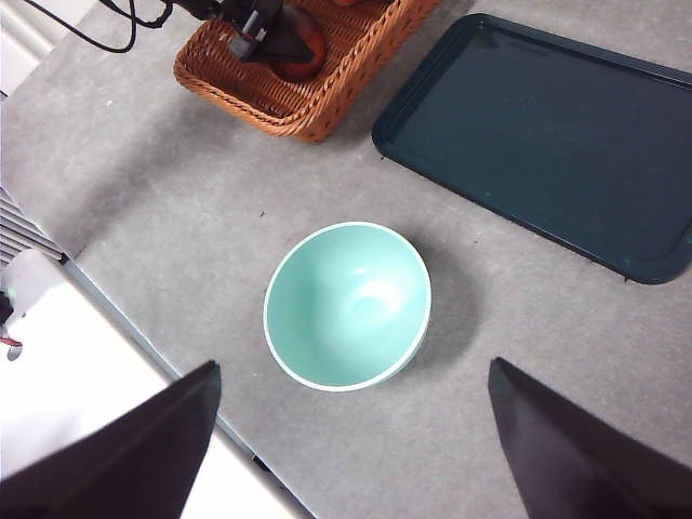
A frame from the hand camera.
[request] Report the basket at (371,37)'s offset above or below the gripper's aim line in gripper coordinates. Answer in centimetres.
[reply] up: 9.6 centimetres
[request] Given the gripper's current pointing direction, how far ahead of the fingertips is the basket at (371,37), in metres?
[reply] 0.344 metres
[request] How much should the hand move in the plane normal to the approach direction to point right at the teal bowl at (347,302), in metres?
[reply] left: 0.006 metres, then down: 0.101 metres
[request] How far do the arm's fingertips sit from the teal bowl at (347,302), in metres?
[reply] 0.263 metres
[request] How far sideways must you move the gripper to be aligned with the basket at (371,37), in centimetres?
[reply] right: 1.4 centimetres
